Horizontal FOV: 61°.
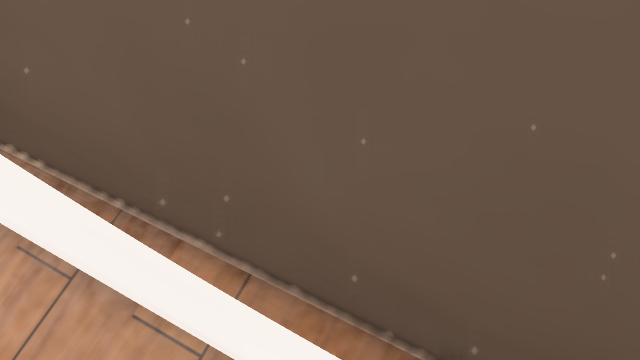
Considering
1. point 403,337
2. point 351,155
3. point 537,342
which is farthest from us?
point 403,337

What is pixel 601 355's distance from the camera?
1.328ft

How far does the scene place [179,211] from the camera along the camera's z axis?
75.7 centimetres

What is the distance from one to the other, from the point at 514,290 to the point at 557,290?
0.040 m

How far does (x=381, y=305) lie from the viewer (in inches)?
24.77

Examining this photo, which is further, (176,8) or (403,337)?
(403,337)

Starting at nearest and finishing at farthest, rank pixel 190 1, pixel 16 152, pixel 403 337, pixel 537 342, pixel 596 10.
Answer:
pixel 596 10, pixel 190 1, pixel 537 342, pixel 403 337, pixel 16 152

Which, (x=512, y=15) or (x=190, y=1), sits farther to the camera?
(x=190, y=1)

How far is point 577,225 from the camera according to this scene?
0.265m

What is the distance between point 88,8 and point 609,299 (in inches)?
13.94

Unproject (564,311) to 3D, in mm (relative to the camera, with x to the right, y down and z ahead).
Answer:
(164, 88, 367)

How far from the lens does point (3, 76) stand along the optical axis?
1.948 feet

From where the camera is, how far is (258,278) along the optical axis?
847 mm

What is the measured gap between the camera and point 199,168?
51.7 centimetres

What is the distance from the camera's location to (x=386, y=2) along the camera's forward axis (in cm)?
19.9

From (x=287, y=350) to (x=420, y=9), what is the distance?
0.597ft

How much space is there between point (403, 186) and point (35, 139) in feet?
2.344

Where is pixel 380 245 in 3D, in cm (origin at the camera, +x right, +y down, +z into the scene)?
(4.9, 5.3, 44.3)

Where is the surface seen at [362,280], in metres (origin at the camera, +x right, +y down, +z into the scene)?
(0.044, 0.105, 0.573)

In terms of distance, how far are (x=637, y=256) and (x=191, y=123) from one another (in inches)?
12.03

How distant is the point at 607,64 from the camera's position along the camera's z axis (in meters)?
0.173

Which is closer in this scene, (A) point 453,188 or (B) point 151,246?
(A) point 453,188

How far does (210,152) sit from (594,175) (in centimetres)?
31.0
